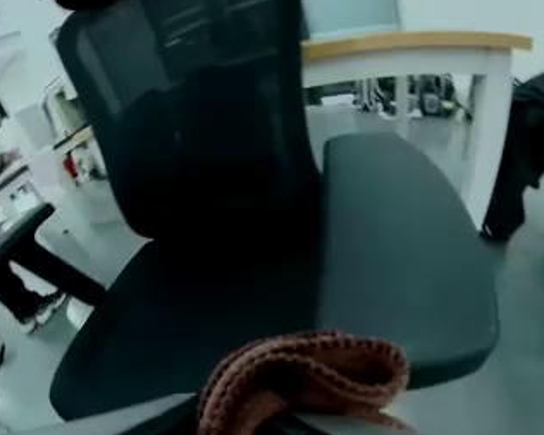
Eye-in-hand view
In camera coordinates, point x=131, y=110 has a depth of forty-six centimetres.
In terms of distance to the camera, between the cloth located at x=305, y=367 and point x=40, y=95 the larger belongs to point x=40, y=95.
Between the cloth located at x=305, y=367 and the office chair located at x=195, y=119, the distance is forty-five centimetres.
